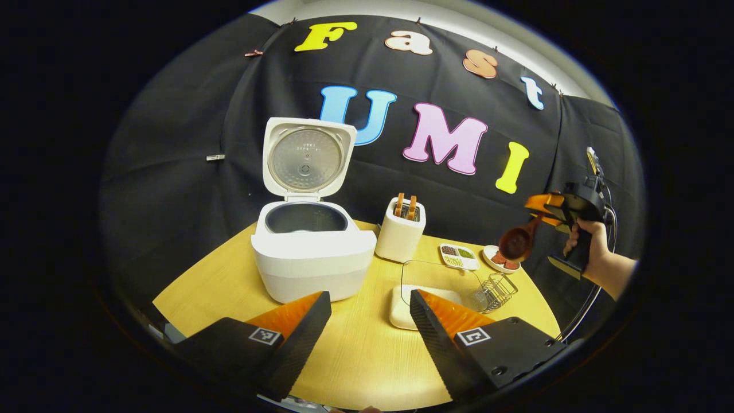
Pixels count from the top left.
Let's figure out how wide the white two-slot toaster at (400, 235) is.
Answer: 12.1 centimetres
The rice cooker at (313, 258) or the white sectioned condiment dish at (457, 256): which one is farther away from the camera?
Answer: the white sectioned condiment dish
Estimate the camera's range to the white two-slot toaster at (400, 235).
Answer: 51.8 centimetres
